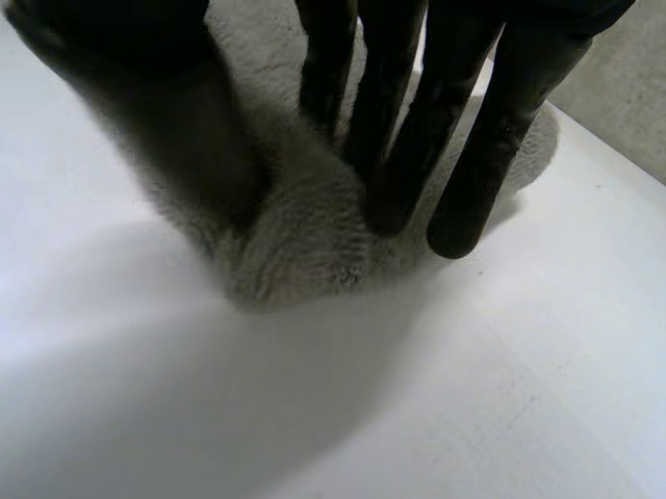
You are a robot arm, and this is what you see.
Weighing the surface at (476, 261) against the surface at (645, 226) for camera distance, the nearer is the surface at (476, 261).
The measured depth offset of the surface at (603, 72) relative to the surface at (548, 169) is 10.1 cm.
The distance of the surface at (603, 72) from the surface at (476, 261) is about 42.5 cm.
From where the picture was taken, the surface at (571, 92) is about 59.3 cm away.
